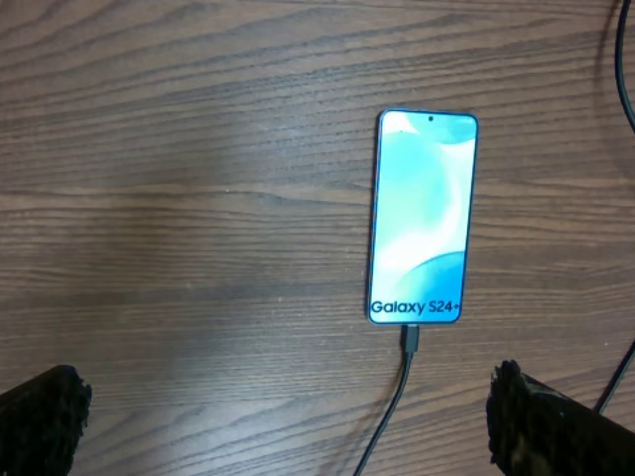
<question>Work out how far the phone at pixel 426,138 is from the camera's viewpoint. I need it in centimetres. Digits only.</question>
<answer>30.8</answer>
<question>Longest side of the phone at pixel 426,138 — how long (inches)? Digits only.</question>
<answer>6.1</answer>
